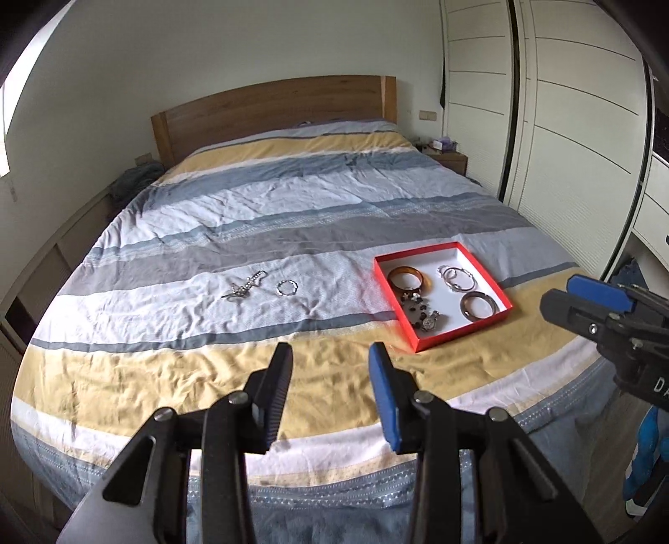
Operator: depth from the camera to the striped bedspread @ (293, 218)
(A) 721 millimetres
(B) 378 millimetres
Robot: A
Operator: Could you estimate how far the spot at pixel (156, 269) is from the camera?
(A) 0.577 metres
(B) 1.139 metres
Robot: A
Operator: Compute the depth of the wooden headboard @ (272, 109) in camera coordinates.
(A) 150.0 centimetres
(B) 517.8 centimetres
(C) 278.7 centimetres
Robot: A
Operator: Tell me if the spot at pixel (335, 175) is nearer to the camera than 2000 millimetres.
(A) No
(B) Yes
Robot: B
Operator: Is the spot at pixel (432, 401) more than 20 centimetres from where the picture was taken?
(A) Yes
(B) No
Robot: B
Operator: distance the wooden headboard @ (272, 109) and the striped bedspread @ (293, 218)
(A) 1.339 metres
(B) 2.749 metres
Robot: A
